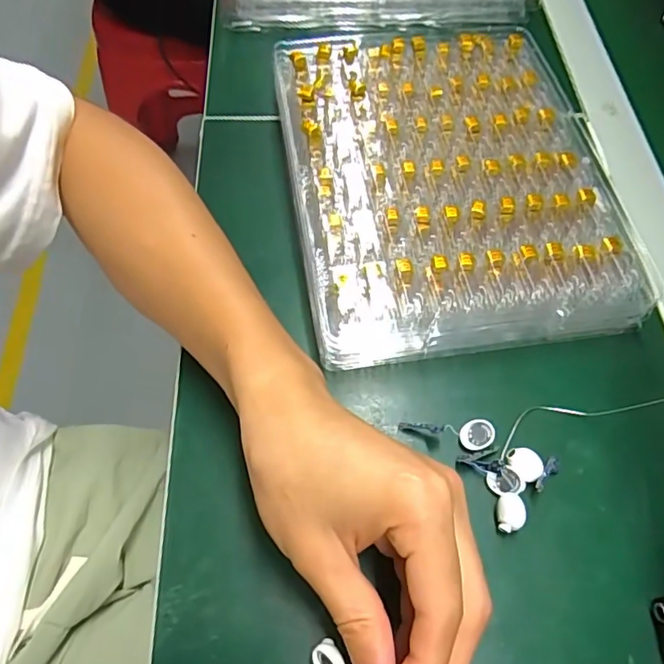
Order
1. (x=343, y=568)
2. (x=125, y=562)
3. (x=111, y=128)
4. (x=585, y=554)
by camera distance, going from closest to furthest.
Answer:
(x=343, y=568)
(x=585, y=554)
(x=111, y=128)
(x=125, y=562)

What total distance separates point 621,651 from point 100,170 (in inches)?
14.27

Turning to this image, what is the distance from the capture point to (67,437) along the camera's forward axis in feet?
1.541

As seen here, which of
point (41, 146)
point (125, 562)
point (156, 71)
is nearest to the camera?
point (41, 146)

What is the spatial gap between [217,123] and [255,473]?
309 mm

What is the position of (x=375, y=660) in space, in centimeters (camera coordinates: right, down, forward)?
(1.7, 12.4, 18.8)

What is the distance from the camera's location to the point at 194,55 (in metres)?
0.997

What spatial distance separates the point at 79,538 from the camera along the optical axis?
40.8 centimetres

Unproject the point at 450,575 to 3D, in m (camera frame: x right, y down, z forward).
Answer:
(0.042, 0.086, 0.178)

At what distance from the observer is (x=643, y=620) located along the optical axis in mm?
236

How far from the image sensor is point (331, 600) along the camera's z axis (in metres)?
0.197

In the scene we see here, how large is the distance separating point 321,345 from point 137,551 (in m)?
0.241

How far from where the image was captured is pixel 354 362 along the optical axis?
30.0 centimetres

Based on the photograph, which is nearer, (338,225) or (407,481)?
(407,481)

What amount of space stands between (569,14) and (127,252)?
0.427 m

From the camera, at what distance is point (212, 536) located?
25.8cm

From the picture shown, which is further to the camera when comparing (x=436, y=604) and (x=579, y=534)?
(x=579, y=534)

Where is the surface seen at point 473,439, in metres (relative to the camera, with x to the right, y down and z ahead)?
(0.077, 0.059, 0.282)

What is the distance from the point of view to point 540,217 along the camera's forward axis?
1.087 feet

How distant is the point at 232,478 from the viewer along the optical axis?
269 millimetres

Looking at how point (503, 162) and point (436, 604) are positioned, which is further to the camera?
point (503, 162)

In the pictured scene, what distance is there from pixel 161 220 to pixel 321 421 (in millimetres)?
149

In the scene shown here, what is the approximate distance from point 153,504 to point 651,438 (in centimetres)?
35.4
